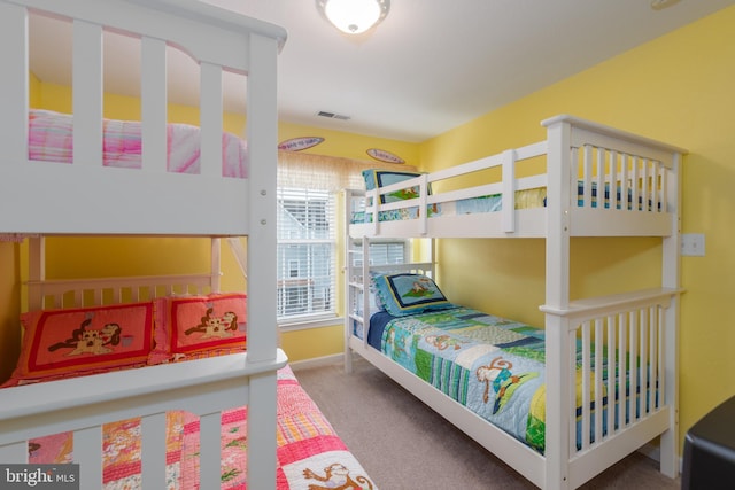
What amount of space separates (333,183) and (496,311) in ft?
6.42

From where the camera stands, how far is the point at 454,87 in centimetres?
247

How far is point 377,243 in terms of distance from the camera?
12.0 ft

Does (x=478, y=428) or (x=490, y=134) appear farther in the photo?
(x=490, y=134)

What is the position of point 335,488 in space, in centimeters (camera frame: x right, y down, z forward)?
(-10, 76, 102)

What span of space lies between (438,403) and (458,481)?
0.39 m

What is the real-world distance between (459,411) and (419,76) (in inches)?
85.2

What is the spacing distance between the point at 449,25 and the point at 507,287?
203 centimetres

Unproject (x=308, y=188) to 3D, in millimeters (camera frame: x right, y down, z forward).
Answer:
(-583, -555, 3223)

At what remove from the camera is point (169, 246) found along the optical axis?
2.69 metres

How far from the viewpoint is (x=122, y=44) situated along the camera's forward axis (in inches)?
74.3

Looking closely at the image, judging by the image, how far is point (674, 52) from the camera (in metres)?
1.81

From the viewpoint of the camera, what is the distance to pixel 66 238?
93.8 inches

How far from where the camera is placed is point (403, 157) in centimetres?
376

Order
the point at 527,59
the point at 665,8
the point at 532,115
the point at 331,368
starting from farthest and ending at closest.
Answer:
the point at 331,368 > the point at 532,115 > the point at 527,59 > the point at 665,8

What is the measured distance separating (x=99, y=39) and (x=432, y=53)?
1841 millimetres

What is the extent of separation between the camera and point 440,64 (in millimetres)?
2146

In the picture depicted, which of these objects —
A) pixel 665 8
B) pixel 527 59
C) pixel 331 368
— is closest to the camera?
pixel 665 8

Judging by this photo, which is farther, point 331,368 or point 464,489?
point 331,368

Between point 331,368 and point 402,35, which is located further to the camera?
point 331,368

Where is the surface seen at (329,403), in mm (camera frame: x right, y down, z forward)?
(-301, 1241, 2559)

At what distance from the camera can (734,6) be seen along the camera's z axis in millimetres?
1601

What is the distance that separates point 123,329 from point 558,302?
241cm
